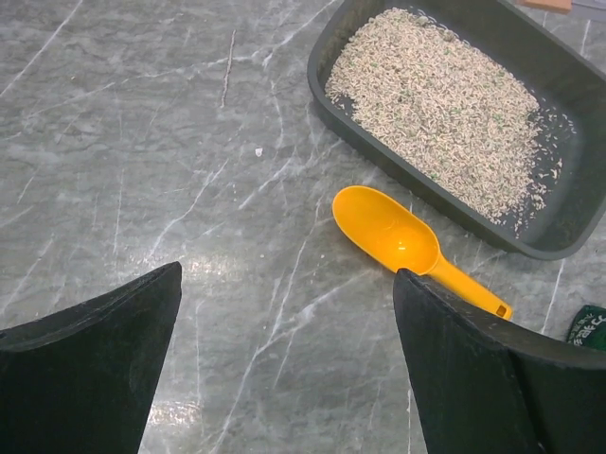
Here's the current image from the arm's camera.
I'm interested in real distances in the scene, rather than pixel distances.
Prompt: how far between the point at (329,316) and the point at (418,435)
Response: 15.1cm

Prompt: Which has the larger depth value, the point at (258,375) or the point at (119,17)?
Response: the point at (119,17)

Prompt: How far from the camera would you say the point at (329,316) is?
Response: 38.7cm

Prompt: Using depth, how far is the point at (508,90) from the point at (120,258)?
Response: 50.7cm

Prompt: Camera-to-point at (384,248) range?
Response: 38.4cm

Prompt: What's the straight distance from the point at (119,17) over to the point at (384,248)?
Response: 39.8cm

Prompt: distance camera the point at (418,435)
Response: 37.6cm

Prompt: The point at (120,258) is less than 70cm from camera, true? Reply YES or NO.
Response: YES

